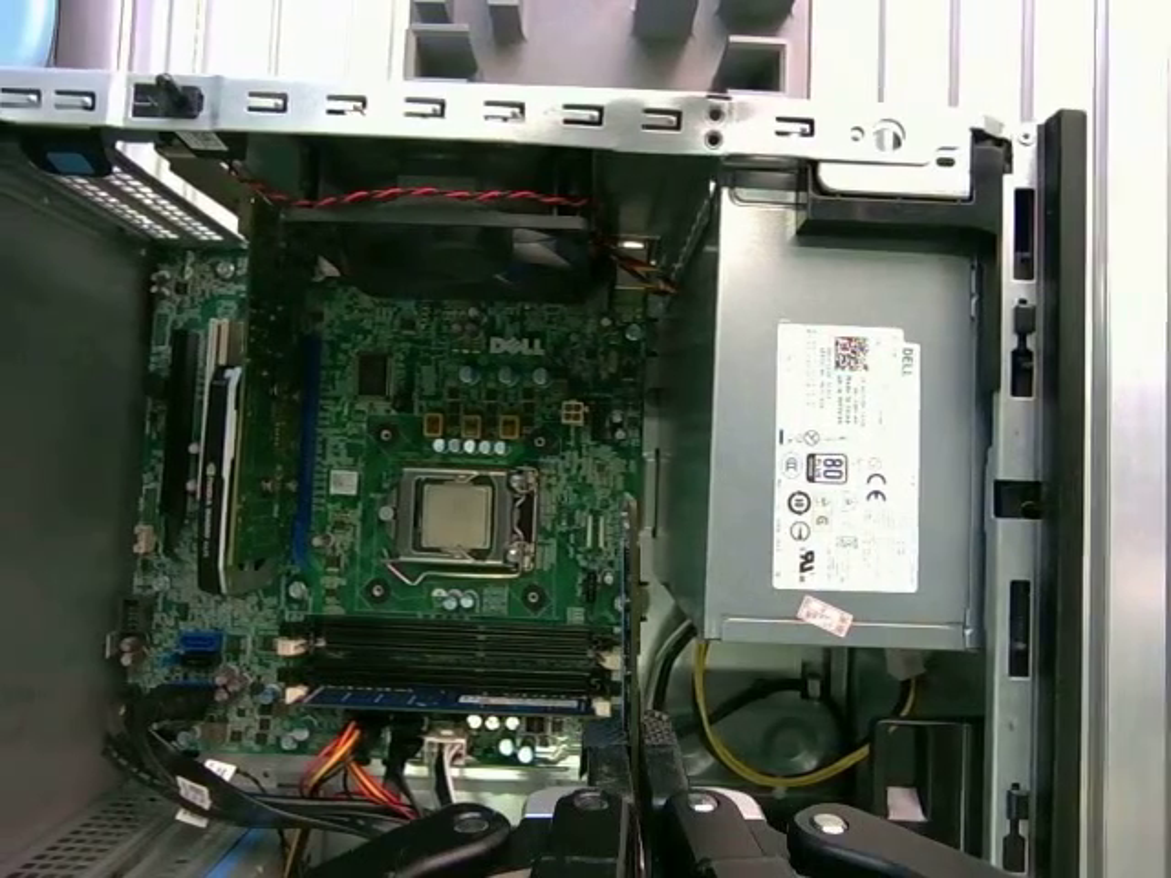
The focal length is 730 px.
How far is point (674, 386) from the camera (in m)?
0.313
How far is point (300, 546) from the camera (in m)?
0.342
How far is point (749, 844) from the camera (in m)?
0.096
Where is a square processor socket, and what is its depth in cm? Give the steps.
Position in the image: (461, 516)
Opposite edges: (398, 515), (535, 519)
Span in the image = sqrt((535 - 398)^2 + (519 - 515)^2) = 137 px
Actual span ≈ 6.6 cm
Depth = focal length * actual span / span in the image = 730 * 6.6 / 137 = 35.2 cm
